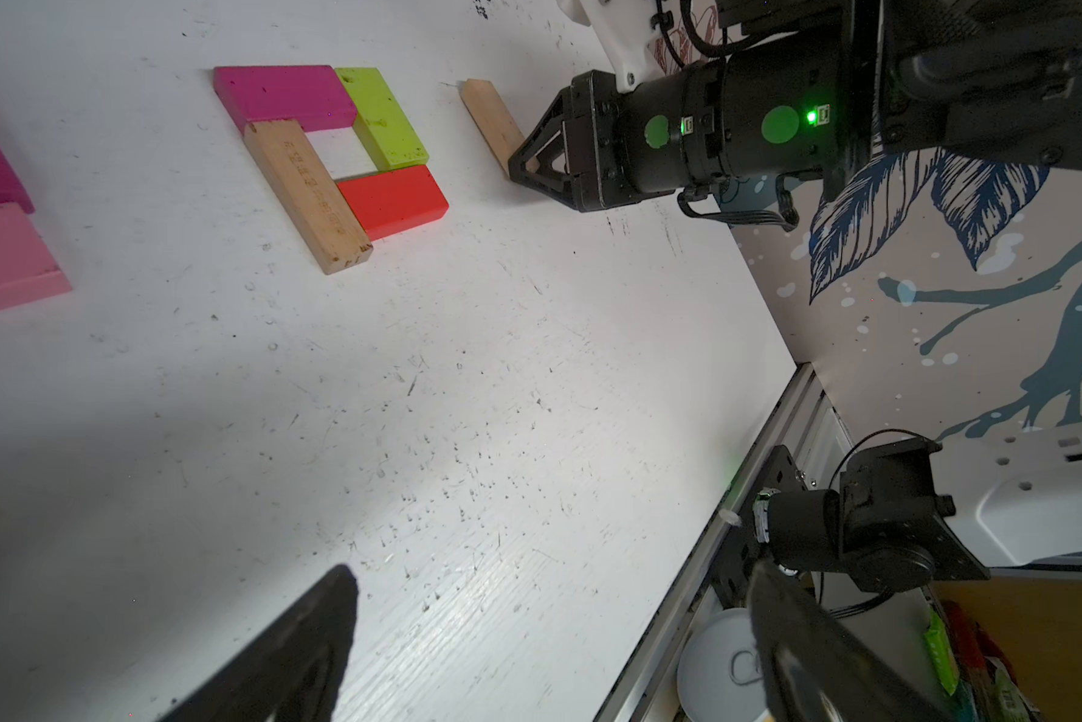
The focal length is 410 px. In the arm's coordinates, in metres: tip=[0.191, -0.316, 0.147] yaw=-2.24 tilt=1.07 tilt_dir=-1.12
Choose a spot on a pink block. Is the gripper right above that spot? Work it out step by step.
Pink block: at (262, 92)
Going straight down, the gripper lands at: (372, 568)
Offset right in the image ≈ -0.098 m
Offset up in the image ≈ 0.207 m
Image right, in the arm's axes = (cos(yaw), sin(yaw)) = (cos(-2.24), sin(-2.24)) = (-0.620, -0.784)
Image up, in the arm's axes = (-sin(yaw), cos(yaw)) = (0.784, -0.620)
Move = offset right × image right + offset up × image up = -0.098 × (-0.620, -0.784) + 0.207 × (0.784, -0.620) = (0.223, -0.052) m
Goal = tip + move = (0.191, -0.316) + (0.223, -0.052) = (0.414, -0.368) m
Length of the move = √(0.223² + (-0.052)²) = 0.229 m
Lined up (within 0.02 m)? 0.229 ≥ 0.02, so no
